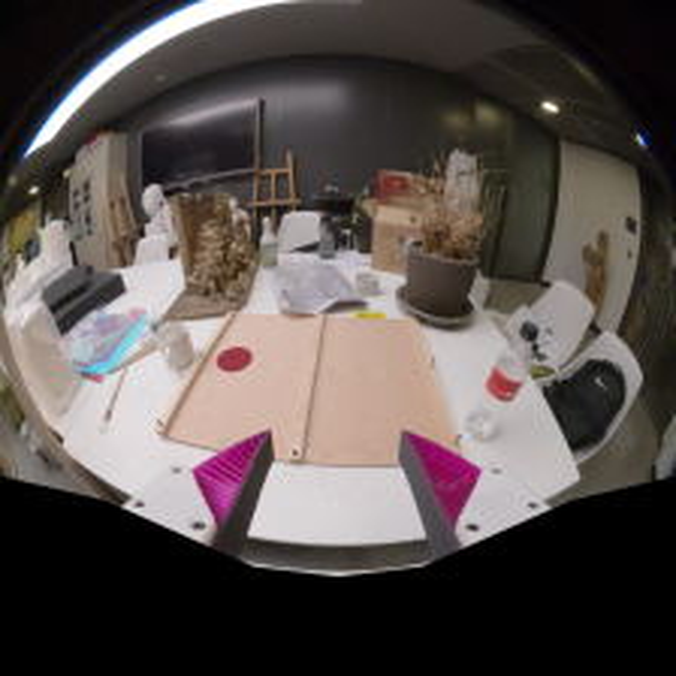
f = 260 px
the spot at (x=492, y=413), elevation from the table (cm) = 8
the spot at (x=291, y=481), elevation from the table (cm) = 0
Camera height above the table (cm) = 40
